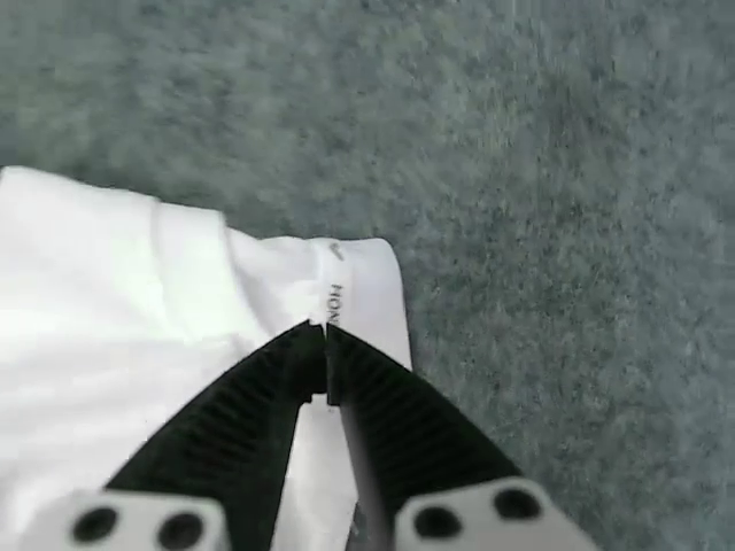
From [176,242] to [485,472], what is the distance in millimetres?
104

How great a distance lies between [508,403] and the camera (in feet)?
0.578

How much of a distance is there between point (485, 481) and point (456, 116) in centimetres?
12.8

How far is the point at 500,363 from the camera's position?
17.6cm

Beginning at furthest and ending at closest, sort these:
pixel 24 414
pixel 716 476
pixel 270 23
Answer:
pixel 716 476 → pixel 270 23 → pixel 24 414

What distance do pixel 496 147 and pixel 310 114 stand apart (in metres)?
0.064

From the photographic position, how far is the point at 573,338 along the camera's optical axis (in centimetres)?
18.2

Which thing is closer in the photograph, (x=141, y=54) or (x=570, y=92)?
(x=141, y=54)

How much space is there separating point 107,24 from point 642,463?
226mm

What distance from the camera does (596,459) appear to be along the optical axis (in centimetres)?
18.2

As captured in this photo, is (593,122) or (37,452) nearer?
(37,452)

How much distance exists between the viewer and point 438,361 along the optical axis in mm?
172

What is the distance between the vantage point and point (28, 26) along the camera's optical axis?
0.491 feet

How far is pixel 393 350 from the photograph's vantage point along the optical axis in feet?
0.531

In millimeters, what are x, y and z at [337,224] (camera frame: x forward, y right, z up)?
(167, -7, 14)

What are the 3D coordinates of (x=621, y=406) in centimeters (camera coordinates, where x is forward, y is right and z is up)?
(18.4, 9.2, -4.9)

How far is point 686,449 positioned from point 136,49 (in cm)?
22.9

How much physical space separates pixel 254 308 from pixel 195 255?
2.2 cm

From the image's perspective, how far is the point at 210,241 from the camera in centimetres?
15.0

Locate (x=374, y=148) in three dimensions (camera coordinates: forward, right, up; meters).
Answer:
(0.170, 0.005, 0.039)

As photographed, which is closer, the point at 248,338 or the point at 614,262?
the point at 248,338

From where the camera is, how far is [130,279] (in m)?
0.146

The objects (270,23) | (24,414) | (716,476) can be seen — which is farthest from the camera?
(716,476)
